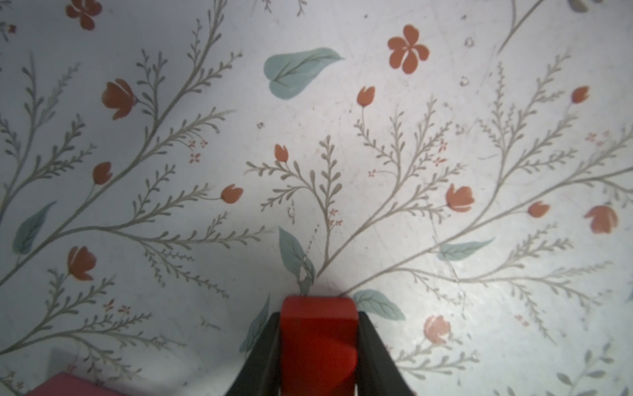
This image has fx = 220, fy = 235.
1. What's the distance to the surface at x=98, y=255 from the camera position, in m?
0.103m.
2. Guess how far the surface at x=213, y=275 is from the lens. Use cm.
10.0cm.
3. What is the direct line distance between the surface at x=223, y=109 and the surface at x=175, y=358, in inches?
4.3in.
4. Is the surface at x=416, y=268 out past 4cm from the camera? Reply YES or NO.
YES.
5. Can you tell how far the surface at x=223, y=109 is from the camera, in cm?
9.6cm.
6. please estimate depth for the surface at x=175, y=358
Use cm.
10.3cm.
